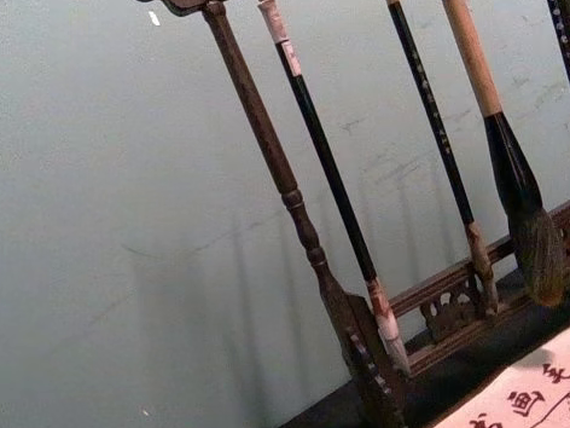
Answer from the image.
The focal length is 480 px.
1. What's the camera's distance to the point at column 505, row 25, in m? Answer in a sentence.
The point at column 505, row 25 has a depth from the camera of 0.441 m.
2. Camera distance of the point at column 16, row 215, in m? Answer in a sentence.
The camera sees the point at column 16, row 215 at a depth of 0.337 m.
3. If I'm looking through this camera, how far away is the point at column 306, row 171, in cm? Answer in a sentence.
Relative to the camera, the point at column 306, row 171 sits at a depth of 39.7 cm.
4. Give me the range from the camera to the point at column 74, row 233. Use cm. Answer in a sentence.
The depth of the point at column 74, row 233 is 35.0 cm.
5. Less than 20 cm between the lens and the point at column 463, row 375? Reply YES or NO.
NO
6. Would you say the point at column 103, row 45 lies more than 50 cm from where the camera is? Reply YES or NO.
NO
